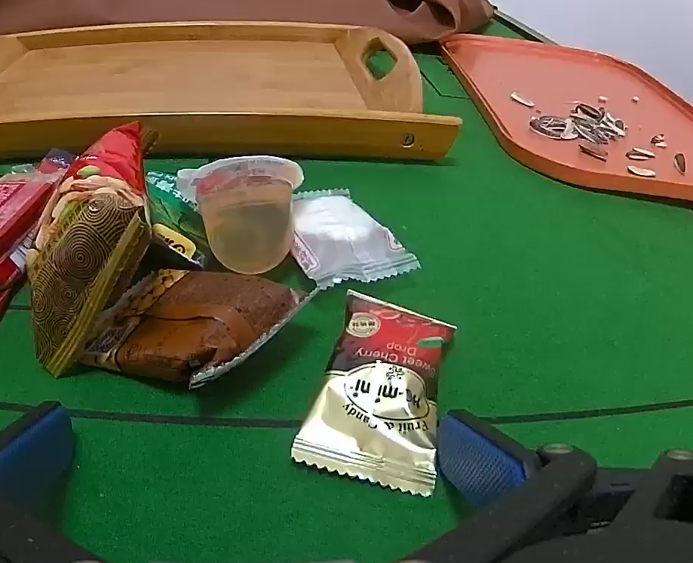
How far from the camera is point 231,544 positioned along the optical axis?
0.424 ft

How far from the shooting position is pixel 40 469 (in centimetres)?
10.1

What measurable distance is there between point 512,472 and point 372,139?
0.235 meters

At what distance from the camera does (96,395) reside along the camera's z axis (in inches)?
6.29

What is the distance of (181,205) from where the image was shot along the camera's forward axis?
0.214m

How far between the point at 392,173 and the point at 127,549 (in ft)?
0.771

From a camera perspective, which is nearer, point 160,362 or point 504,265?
point 160,362

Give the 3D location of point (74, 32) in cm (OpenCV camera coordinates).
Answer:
(-24.8, -23.8, 44.7)

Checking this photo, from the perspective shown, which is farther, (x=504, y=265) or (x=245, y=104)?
(x=245, y=104)

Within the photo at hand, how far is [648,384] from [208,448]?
0.162m

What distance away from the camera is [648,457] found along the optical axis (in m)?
0.164

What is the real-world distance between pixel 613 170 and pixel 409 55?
0.518 ft

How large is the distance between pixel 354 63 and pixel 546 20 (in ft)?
2.715

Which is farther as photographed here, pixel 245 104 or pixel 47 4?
pixel 47 4

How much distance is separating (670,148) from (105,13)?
1.727ft

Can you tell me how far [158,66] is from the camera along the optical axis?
401 mm

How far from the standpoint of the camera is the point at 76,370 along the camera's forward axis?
0.542 ft

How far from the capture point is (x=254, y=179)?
20.1 cm

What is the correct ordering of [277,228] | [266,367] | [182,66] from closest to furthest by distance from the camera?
1. [266,367]
2. [277,228]
3. [182,66]

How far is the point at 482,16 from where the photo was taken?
0.664m

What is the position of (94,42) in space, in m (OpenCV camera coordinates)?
(-0.230, -0.228, 0.457)

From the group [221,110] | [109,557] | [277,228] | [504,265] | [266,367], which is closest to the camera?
[109,557]

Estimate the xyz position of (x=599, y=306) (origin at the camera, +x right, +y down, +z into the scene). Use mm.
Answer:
(111, 11, 228)
